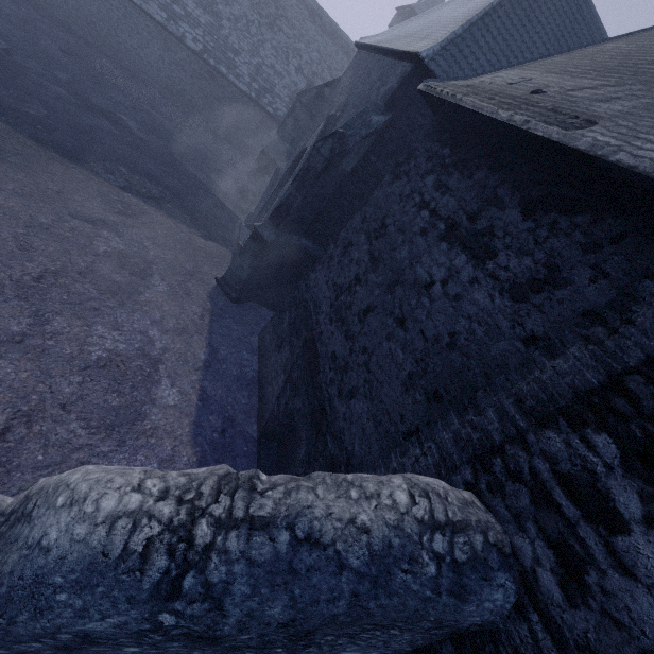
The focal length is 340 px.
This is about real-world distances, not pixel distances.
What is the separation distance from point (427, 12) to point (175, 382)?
13775 millimetres

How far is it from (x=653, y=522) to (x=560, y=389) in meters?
0.85

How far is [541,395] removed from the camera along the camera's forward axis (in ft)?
7.95

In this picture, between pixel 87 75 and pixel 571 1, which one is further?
pixel 87 75

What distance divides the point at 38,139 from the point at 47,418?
8839 millimetres

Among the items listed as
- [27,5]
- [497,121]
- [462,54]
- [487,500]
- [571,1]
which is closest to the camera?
[487,500]

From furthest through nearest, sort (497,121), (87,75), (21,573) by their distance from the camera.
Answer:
(87,75), (497,121), (21,573)

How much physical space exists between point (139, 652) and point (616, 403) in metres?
3.21

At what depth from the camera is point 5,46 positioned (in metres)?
12.0

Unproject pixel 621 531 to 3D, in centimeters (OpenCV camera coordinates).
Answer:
(159, 111, 181)

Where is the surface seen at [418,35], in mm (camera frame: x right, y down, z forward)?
(2500, -7924, 9297)

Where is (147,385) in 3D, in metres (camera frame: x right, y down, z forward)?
(-3.50, 1.15, 6.64)

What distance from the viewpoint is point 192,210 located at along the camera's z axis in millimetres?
12488

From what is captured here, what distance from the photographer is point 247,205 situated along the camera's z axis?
15771mm

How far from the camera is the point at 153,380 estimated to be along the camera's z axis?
6808 millimetres

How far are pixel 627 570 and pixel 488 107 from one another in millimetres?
5102

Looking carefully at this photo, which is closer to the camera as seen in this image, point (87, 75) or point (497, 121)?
point (497, 121)

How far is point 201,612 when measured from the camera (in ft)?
5.60

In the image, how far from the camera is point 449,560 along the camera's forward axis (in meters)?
1.99

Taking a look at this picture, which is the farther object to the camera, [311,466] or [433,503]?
[311,466]

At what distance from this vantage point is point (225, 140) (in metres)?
21.0

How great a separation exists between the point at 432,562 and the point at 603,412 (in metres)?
1.39

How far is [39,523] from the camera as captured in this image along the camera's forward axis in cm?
193
